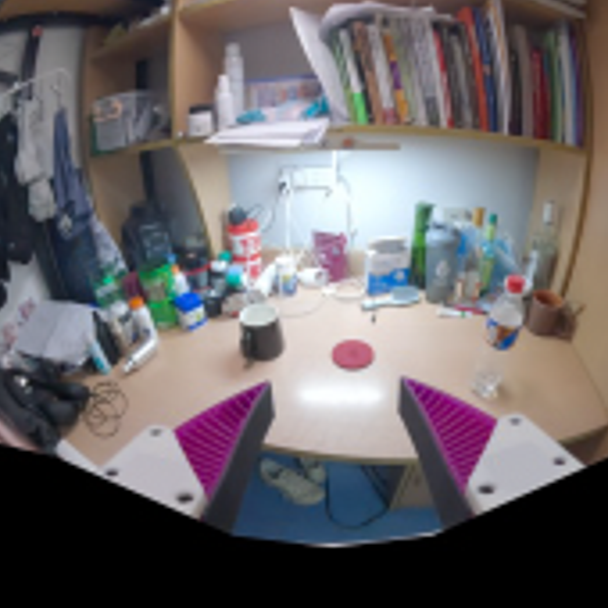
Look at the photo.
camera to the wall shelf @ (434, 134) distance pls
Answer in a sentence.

The camera sees the wall shelf @ (434, 134) at a depth of 21.2 inches.

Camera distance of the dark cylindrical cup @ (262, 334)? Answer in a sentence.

Seen from the camera, the dark cylindrical cup @ (262, 334) lies at a depth of 26.4 inches.

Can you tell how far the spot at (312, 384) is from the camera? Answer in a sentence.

Looking through the camera, the spot at (312, 384) is about 24.9 inches away.

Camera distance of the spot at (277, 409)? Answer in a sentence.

The distance between the camera and the spot at (277, 409) comes out to 22.9 inches.

